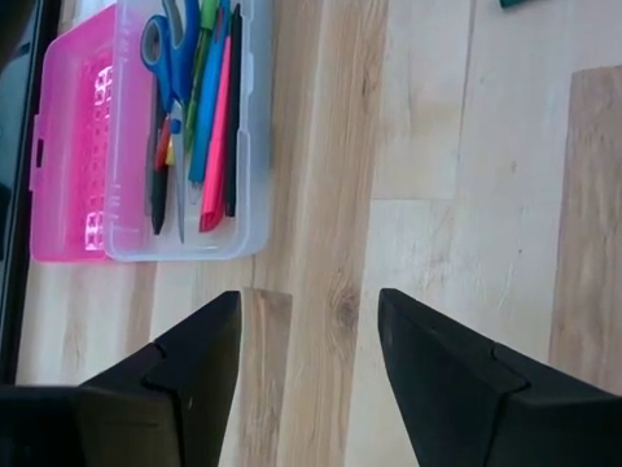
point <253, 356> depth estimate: 26.6 centimeters
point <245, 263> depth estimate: 27.7 centimeters
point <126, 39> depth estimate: 31.7 centimeters
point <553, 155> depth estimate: 19.1 centimeters
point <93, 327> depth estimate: 36.3 centimeters
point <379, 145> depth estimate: 23.4 centimeters
